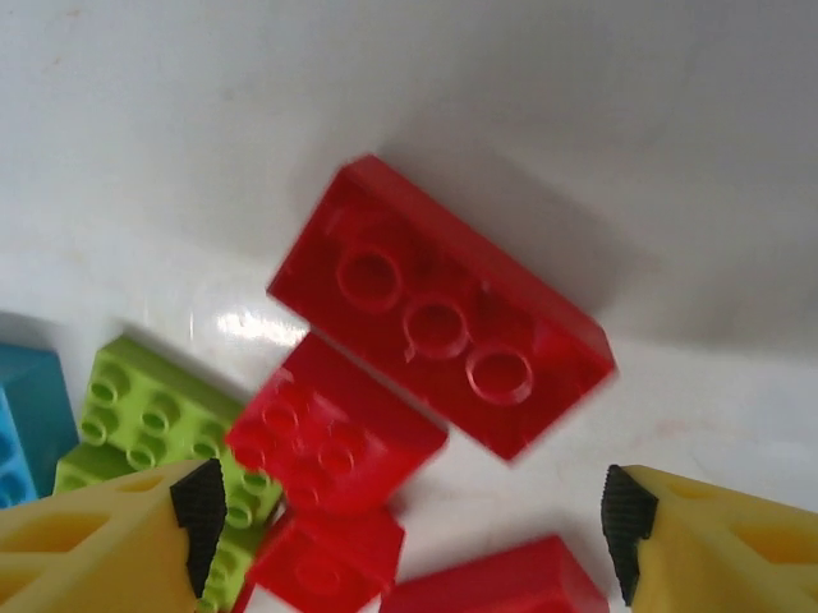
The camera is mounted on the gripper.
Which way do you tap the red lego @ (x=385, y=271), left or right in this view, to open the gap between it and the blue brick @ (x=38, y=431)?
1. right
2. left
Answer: 1
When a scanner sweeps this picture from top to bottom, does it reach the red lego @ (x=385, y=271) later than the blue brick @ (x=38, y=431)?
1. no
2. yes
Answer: 1
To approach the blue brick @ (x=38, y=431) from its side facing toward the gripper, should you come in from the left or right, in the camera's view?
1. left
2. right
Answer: 2
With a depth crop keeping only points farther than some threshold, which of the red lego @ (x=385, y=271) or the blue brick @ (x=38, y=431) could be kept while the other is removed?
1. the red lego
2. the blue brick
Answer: 2
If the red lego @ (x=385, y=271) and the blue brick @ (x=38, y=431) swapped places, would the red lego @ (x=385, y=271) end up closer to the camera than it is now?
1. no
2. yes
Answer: 1
